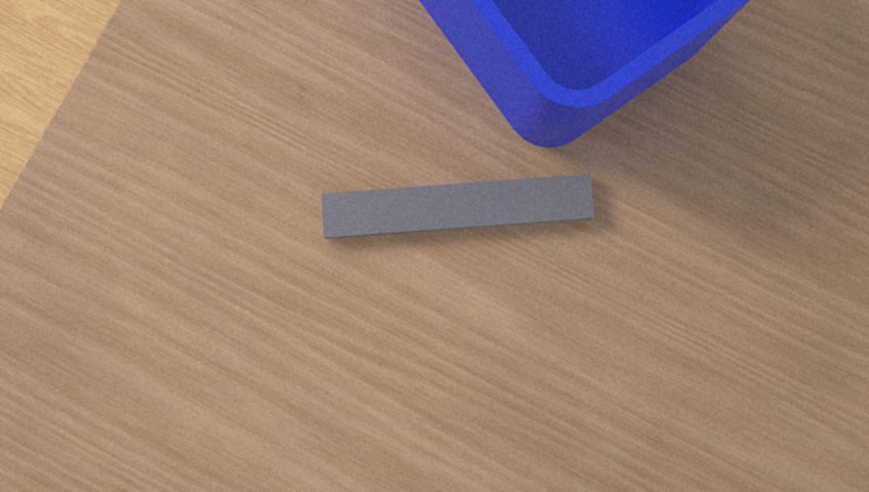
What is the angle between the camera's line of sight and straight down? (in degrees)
5

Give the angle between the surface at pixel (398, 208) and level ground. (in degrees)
0

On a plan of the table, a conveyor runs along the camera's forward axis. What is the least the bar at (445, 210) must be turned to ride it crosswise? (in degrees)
4

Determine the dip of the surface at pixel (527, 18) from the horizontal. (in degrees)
0

